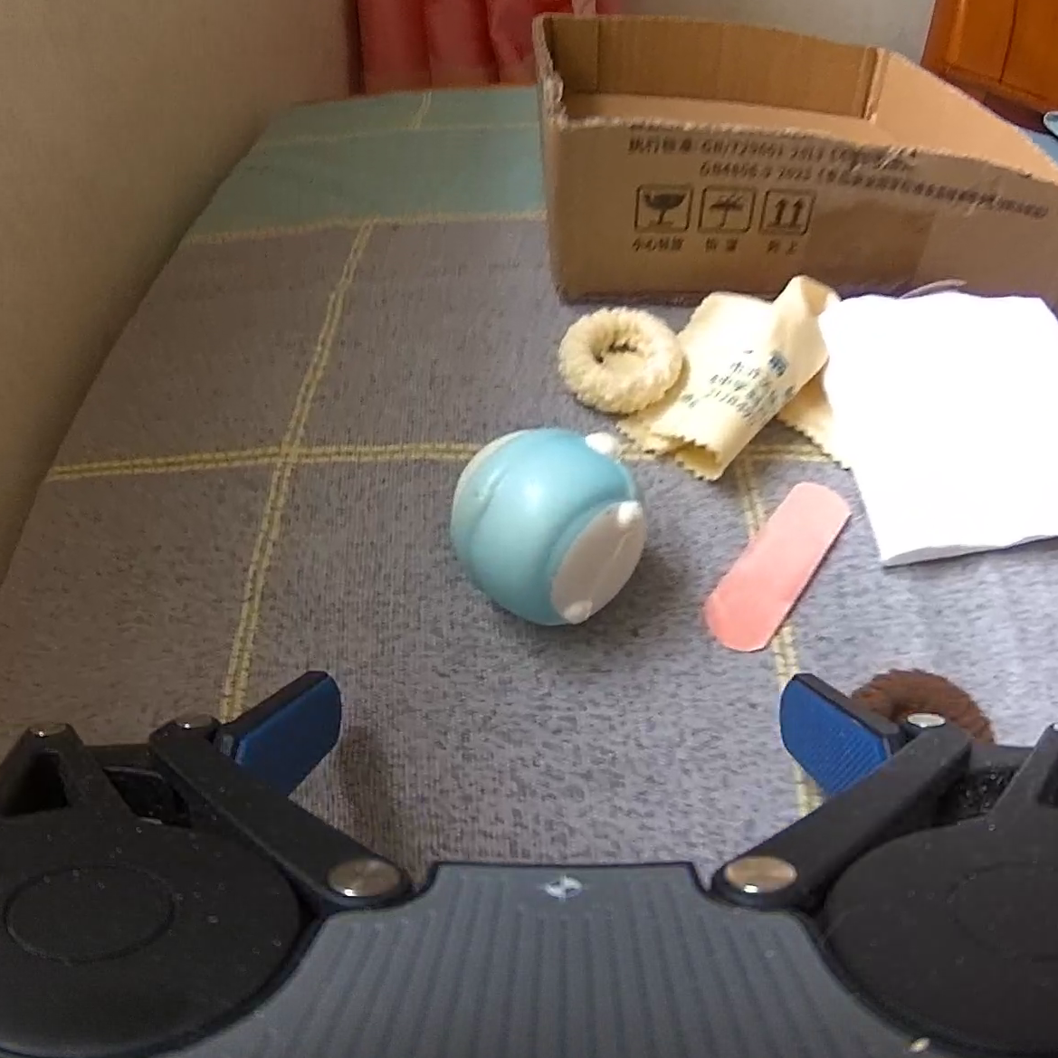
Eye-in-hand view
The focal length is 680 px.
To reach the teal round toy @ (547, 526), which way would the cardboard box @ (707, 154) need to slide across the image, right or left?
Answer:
Left
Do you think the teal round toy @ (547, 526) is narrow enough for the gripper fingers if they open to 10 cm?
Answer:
Yep
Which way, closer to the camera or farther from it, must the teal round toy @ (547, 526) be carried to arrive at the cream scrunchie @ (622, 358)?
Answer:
Farther
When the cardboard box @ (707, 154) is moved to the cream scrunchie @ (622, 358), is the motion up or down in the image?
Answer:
Down
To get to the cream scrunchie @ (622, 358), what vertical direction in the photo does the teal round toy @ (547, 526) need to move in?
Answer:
Up
